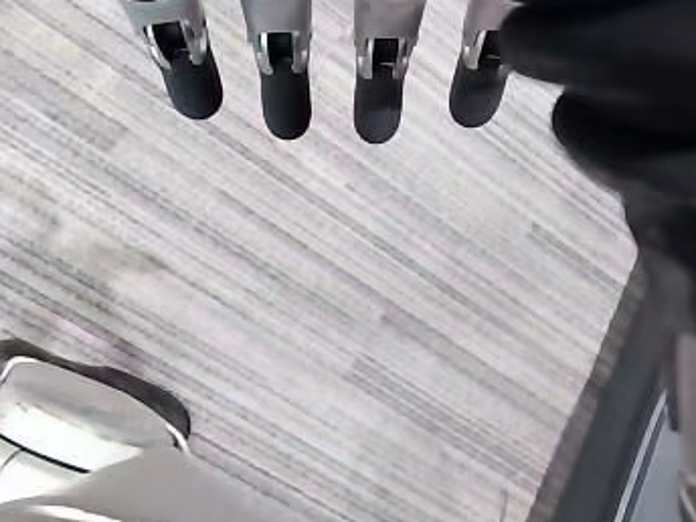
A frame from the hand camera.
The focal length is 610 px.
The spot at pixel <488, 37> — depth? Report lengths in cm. 14 centimetres
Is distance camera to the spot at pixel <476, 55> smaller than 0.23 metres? yep
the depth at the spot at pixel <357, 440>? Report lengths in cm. 62 centimetres
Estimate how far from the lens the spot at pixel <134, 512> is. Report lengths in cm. 19 centimetres
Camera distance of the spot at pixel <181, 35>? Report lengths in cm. 14 centimetres
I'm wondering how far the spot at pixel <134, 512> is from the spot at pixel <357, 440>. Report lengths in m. 0.45 metres
